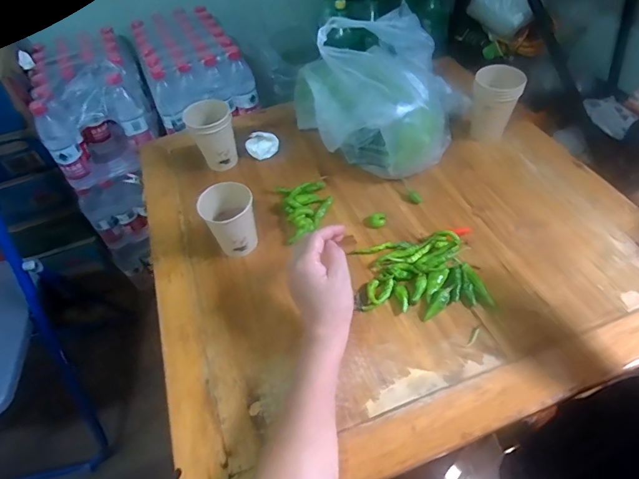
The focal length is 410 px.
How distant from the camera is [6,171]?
982mm

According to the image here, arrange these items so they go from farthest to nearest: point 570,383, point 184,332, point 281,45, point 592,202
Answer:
point 281,45, point 592,202, point 184,332, point 570,383

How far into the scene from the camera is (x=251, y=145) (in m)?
0.710

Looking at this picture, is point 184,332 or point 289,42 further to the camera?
point 289,42

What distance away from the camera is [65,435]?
46.94 inches

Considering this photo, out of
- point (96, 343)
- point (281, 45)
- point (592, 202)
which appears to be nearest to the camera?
point (592, 202)

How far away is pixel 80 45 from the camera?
103.5 centimetres

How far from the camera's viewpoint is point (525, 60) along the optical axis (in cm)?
131.8

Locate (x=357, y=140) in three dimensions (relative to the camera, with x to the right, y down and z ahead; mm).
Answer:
(63, -165, 675)

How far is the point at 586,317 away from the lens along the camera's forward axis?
0.482 m

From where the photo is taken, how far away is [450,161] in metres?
0.676

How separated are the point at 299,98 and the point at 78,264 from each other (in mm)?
855

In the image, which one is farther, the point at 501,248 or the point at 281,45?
the point at 281,45

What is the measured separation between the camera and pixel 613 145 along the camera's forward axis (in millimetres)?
1106

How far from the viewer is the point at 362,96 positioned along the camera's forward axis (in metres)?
0.610

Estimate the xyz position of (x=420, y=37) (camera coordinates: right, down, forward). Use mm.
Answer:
(154, -309, 625)

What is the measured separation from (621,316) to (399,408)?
28.9 centimetres

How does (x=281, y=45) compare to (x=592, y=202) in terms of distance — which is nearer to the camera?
(x=592, y=202)

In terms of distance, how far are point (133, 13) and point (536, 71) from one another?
48.19 inches

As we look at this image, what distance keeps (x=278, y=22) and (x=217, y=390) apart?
122.0 cm

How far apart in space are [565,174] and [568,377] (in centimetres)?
33.8

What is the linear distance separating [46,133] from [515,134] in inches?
38.29

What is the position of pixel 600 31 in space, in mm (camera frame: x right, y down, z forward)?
(840, -622, 1220)
